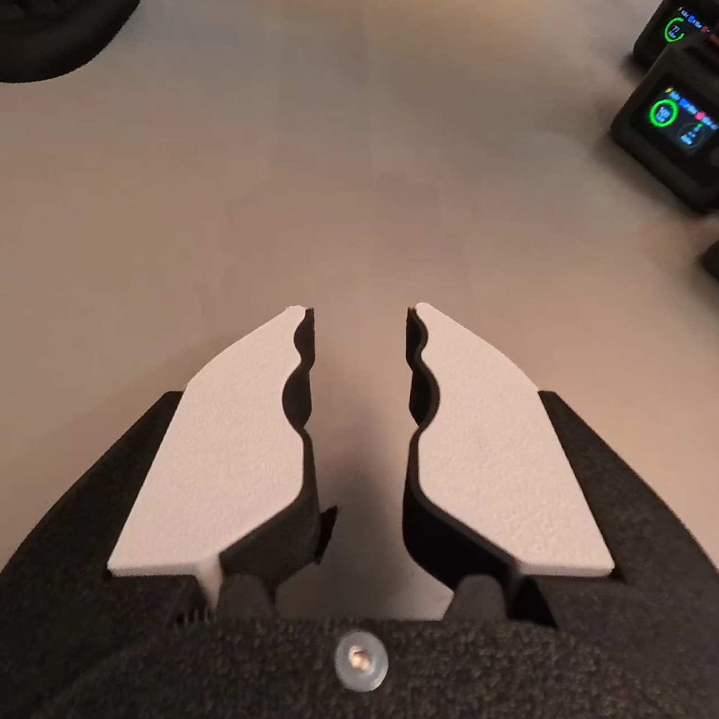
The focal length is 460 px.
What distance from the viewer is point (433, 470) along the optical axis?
77mm

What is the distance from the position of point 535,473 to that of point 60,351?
169 millimetres

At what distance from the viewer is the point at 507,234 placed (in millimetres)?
220

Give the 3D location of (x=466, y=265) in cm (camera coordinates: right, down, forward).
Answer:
(5.0, -4.4, 20.9)

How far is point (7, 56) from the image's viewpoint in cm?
21.1

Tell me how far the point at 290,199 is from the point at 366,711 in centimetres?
20.2

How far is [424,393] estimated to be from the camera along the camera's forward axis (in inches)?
3.94

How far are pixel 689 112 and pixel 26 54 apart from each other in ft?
1.060

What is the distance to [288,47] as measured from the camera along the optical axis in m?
0.257

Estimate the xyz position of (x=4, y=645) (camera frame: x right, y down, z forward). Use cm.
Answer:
(-4.2, 3.4, 5.6)

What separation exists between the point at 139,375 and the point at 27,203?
9.8cm

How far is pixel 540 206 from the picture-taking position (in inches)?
9.05

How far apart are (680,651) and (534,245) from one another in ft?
0.634

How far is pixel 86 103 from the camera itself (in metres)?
0.220

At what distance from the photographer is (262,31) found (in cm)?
26.0

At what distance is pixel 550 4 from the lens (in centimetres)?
31.1

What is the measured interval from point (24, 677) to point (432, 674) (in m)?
0.046

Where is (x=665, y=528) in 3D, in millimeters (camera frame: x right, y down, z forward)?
(45, 25, 68)
